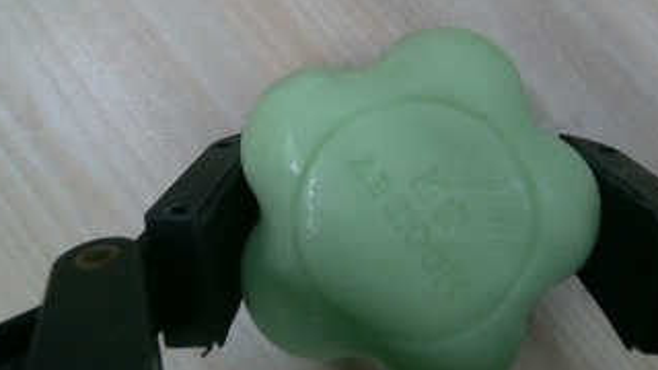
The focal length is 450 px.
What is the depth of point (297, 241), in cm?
6.8
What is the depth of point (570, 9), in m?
0.112
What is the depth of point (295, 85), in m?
0.072
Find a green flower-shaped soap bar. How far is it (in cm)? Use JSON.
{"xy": [428, 200], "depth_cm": 6.6}
